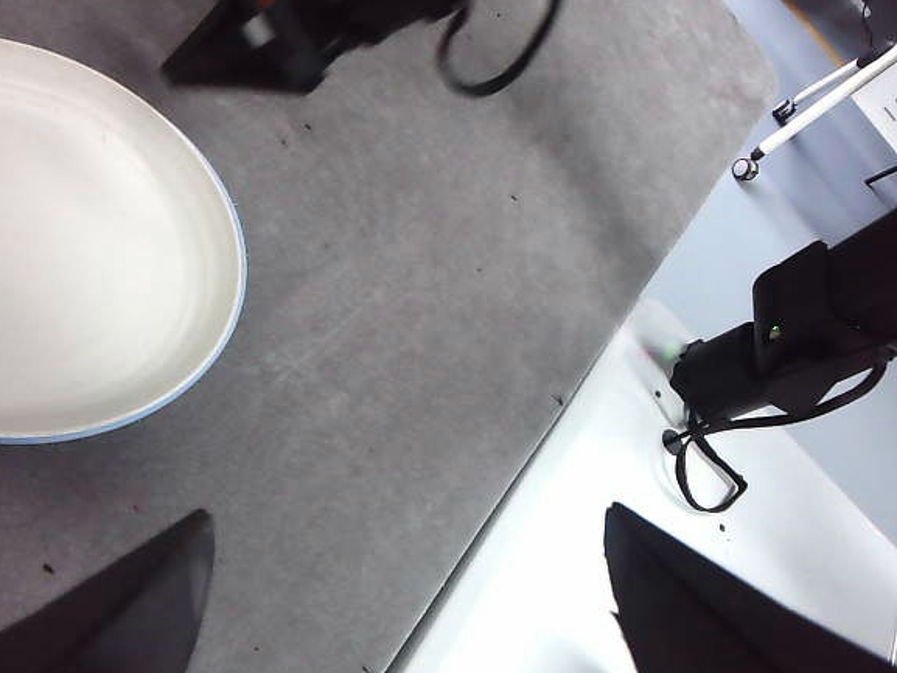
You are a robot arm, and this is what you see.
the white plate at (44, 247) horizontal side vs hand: Left
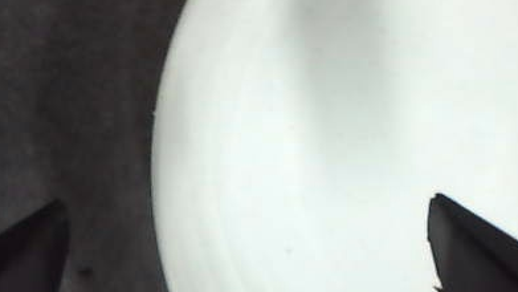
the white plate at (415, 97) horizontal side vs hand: Right
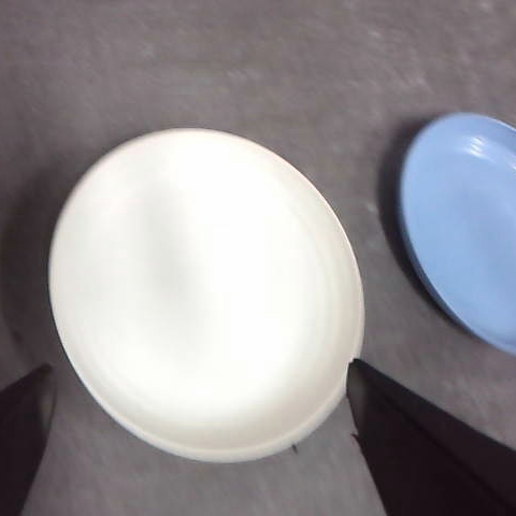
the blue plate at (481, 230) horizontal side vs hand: Right
